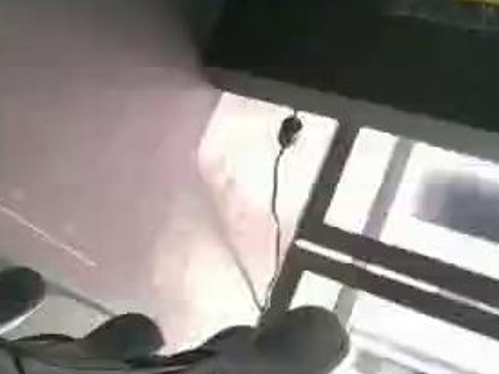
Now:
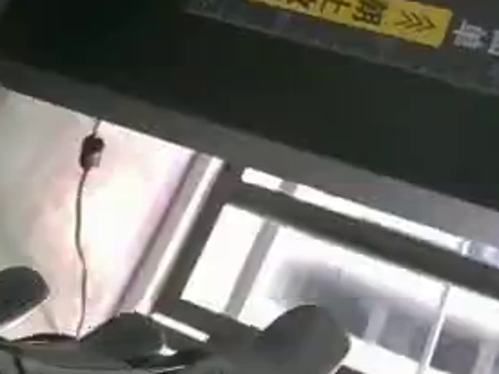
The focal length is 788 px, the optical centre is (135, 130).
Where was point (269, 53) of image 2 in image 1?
[476, 47]
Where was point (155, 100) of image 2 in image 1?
[370, 99]
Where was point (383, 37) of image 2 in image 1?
out of view
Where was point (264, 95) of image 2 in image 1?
[475, 87]
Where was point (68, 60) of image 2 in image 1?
[282, 66]
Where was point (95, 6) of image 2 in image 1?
[300, 12]
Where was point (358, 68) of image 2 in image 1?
out of view
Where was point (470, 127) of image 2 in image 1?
out of view
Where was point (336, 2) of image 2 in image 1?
out of view
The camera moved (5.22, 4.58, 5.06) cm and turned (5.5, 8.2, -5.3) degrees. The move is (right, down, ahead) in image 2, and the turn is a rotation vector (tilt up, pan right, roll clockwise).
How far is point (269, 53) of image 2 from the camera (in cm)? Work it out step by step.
Match in image 1: (476, 47)
Lens distortion: small
Corrected for the turn = (476, 47) rotated by (-5.5, -8.2, 5.3) degrees = (351, 150)
Parallax in y = 150 - 53 = 97 px
Pixels from centre = 150 - 130 = 20 px
Depth = (focal length * move down - pixels from centre * move ahead) / parallax = (788 * 4.58 - 20 * 5.06) / 97 = (3609.04 - 101.2) / 97 = 3507.84 / 97 = 36.2 cm
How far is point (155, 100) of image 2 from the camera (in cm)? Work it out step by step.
Match in image 1: (370, 99)
Lens distortion: small
Corrected for the turn = (370, 99) rotated by (-5.5, -8.2, 5.3) degrees = (250, 191)
Parallax in x = 250 - 155 = 95 px
Pixels from centre = 250 - 135 = 115 px
Depth = (focal length * move right - pixels from centre * move ahead) / parallax = (788 * 5.22 - 115 * 5.06) / 95 = (4113.36 - 581.9) / 95 = 3531.46 / 95 = 37.2 cm
